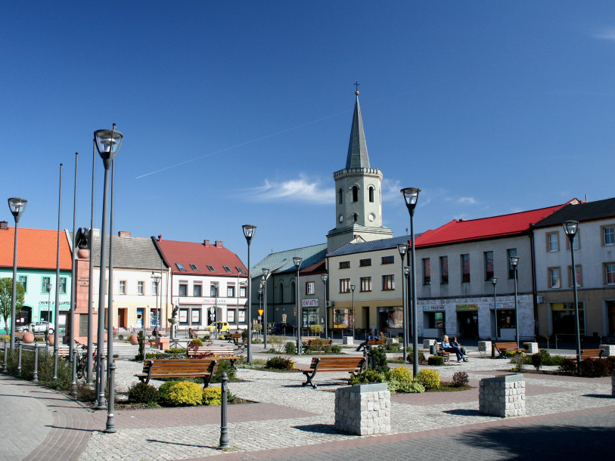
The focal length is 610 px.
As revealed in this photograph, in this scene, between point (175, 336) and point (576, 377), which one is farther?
point (175, 336)

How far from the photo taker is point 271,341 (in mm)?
36562

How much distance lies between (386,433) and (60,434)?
17.4ft

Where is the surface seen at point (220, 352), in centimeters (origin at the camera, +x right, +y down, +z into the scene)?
(-335, 470, 2351)

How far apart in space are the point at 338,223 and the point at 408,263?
69.3 feet

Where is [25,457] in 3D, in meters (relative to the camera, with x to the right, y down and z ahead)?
(-3.85, 3.10, 8.29)

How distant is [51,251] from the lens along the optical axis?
63.8 meters

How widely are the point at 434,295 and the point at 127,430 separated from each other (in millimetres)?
45942

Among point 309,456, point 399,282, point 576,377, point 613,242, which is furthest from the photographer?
point 399,282

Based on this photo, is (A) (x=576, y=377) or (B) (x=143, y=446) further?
(A) (x=576, y=377)

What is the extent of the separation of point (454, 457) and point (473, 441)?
1186mm

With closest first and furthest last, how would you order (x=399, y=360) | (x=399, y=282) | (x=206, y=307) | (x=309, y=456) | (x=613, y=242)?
(x=309, y=456) → (x=399, y=360) → (x=613, y=242) → (x=399, y=282) → (x=206, y=307)

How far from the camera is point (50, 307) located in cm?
5720

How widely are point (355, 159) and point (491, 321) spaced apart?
113 ft

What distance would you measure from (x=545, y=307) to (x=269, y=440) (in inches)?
1558

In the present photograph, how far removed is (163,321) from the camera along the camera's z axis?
218 ft

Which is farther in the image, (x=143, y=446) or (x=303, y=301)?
(x=303, y=301)

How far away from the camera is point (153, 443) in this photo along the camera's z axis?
365 inches

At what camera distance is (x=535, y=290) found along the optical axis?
45.7 metres

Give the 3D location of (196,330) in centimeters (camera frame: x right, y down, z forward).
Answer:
(-1159, 1044, 6356)

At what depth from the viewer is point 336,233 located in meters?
75.9

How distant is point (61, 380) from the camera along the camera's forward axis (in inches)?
633

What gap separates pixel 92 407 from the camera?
12.6m
